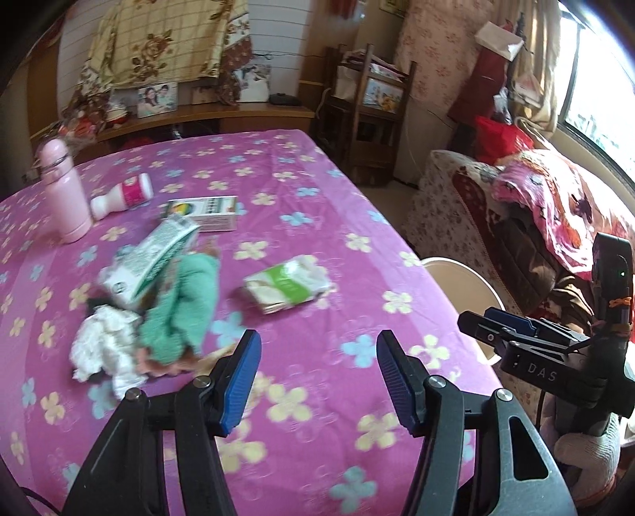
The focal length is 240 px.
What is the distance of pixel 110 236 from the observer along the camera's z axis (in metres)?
0.262

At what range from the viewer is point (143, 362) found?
5.94 inches

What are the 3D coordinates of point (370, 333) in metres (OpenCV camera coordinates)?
(0.055, 0.063, 0.241)

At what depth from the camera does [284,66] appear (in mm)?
1173

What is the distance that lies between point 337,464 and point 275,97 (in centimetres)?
173.5

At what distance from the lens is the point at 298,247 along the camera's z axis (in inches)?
12.26

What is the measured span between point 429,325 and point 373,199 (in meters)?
1.243

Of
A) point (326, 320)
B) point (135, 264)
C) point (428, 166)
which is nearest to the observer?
point (135, 264)

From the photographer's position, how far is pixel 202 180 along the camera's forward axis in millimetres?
397

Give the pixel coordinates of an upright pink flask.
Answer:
[66, 192]

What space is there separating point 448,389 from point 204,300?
191mm

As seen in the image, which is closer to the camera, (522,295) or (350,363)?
(350,363)

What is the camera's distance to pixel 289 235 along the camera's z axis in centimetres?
32.3

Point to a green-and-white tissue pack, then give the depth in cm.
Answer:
(288,283), 24.1 cm

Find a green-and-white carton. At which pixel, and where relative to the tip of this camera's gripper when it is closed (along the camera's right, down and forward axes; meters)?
(148, 259), offset (-0.159, -0.047, 0.060)

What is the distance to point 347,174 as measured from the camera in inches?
54.24

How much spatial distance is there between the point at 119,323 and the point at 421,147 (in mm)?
1773

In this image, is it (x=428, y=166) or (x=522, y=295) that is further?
(x=428, y=166)

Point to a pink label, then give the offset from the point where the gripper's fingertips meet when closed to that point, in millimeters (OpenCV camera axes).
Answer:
(125, 197), offset (-301, -154, 152)

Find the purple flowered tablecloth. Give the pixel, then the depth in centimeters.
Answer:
(302, 445), 15.7 centimeters

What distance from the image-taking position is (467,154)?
1202mm

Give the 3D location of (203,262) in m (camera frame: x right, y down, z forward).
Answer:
(-0.108, -0.009, 0.213)

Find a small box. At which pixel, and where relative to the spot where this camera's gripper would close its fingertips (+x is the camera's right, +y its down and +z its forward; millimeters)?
(206, 212), offset (-144, -113, 157)
